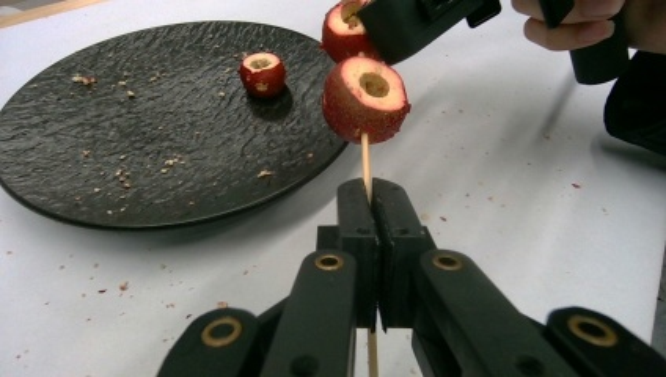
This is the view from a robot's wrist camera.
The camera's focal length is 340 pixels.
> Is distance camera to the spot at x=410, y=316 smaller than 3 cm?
No.
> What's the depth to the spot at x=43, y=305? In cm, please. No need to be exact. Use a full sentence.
From where the picture was taken, the spot at x=43, y=305 is about 14 cm away.
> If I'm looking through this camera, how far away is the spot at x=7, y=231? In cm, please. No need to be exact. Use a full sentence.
The spot at x=7, y=231 is at a depth of 17 cm.
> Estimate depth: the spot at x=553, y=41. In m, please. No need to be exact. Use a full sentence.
The spot at x=553, y=41 has a depth from the camera of 0.19 m.
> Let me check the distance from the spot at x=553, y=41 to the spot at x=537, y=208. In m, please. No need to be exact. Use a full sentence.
The 3D distance between the spot at x=553, y=41 and the spot at x=537, y=208 comes to 0.09 m.
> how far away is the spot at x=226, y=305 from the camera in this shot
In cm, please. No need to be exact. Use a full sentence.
The distance from the camera to the spot at x=226, y=305 is 14 cm.
